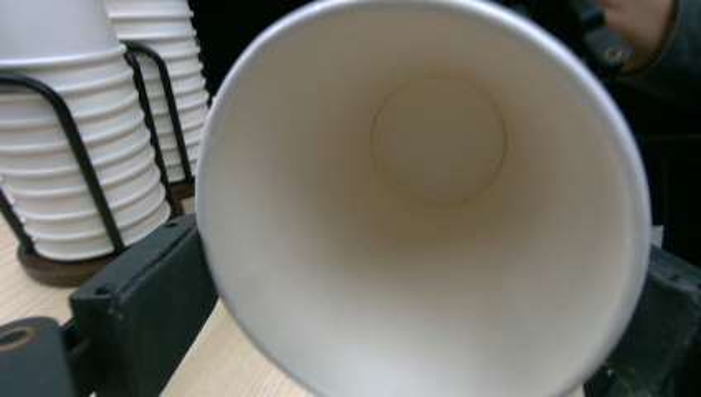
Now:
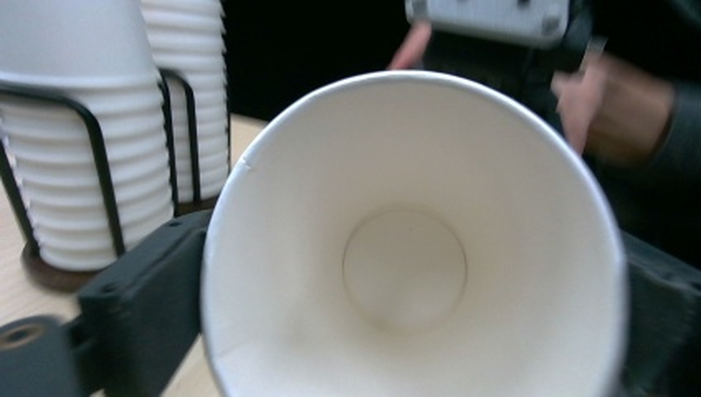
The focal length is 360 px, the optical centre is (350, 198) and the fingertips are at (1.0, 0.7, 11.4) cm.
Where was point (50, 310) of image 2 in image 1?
[53, 303]
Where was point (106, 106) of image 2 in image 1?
[71, 84]
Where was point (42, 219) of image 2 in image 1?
[29, 212]
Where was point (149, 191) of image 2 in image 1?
[135, 171]
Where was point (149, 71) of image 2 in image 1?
[112, 42]
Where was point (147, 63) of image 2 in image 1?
[108, 34]
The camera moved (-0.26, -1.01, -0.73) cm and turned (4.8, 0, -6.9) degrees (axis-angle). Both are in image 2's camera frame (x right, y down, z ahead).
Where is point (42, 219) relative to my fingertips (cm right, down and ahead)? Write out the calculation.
Same point in image 1: (29, 212)
Lens distortion: small
Corrected for the turn = (29, 212) rotated by (-4.8, 0, 6.9) degrees = (27, 203)
Shift in y = 203 − 219 = -16 px
Pixels from centre = 203 − 198 = 5 px
Depth = (focal length × move down − pixels from centre × move ahead) ÷ shift = (360 × (-1.01) − 5 × (-0.73)) ÷ (-16) = (-363.6 − (-3.65)) ÷ (-16) = -359.95 ÷ (-16) = 22.5 cm
Right of the camera ≈ -19.5 cm
Down from the camera ≈ 1.3 cm
From the fingertips = (right, down, depth) − fingertips = (-19.5, 1.3, 22.5) − (1.0, 0.7, 11.4) = (-20.5, 0.6, 11.1) cm
Between the fingers? no
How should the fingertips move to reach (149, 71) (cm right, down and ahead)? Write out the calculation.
Same point in image 1: (112, 42)
Lens distortion: small
Corrected for the turn = (112, 42) rotated by (-4.8, 0, 6.9) degrees = (138, 50)
Shift in y = 50 − 71 = -21 px
Pixels from centre = 50 − 198 = -148 px
Depth = (focal length × move down − pixels from centre × move ahead) ÷ shift = (360 × (-1.01) − (-148) × (-0.73)) ÷ (-21) = (-363.6 − 108.04) ÷ (-21) = -471.64 ÷ (-21) = 22.5 cm
Right of the camera ≈ -12.7 cm
Down from the camera ≈ -8.0 cm
From the fingertips = (right, down, depth) − fingertips = (-12.7, -8.0, 22.5) − (1.0, 0.7, 11.4) = (-13.7, -8.7, 11.1) cm
Between the fingers? no
